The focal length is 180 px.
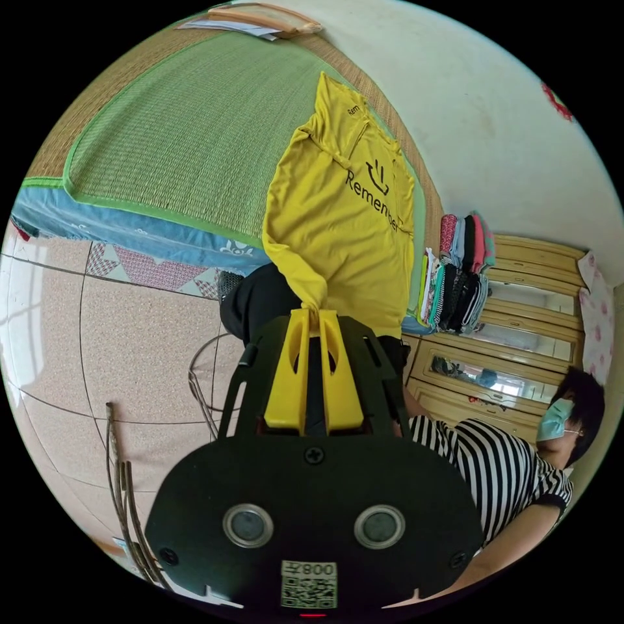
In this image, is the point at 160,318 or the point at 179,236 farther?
the point at 160,318

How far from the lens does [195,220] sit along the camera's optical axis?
16.6 cm

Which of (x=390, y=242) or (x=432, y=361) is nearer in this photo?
(x=390, y=242)

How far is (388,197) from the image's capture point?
0.445m

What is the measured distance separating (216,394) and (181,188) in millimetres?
797

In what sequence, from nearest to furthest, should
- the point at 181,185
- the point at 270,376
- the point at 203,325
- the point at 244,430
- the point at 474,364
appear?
the point at 244,430 < the point at 270,376 < the point at 181,185 < the point at 203,325 < the point at 474,364

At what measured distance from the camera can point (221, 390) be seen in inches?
28.25

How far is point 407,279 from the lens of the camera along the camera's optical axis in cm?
57.3

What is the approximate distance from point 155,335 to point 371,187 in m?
0.826

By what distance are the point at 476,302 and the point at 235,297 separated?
1.293m

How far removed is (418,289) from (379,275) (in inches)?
15.77

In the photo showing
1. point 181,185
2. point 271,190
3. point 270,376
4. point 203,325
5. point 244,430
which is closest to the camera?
point 244,430

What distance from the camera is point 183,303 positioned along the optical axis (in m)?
0.564

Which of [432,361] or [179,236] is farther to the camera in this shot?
[432,361]

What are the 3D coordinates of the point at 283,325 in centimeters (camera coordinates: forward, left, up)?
(10.7, 2.0, -0.5)

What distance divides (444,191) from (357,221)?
118.7 centimetres

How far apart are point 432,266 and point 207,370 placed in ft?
3.650

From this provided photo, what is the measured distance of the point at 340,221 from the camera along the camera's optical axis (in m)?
0.323

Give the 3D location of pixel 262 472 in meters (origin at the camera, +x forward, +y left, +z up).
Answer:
(0.041, 0.016, -0.046)

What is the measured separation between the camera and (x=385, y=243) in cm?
44.4

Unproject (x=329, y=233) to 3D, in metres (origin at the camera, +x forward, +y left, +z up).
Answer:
(0.307, -0.023, 0.149)

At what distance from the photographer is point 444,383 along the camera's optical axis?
124.9 cm

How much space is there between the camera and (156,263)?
1.526 ft
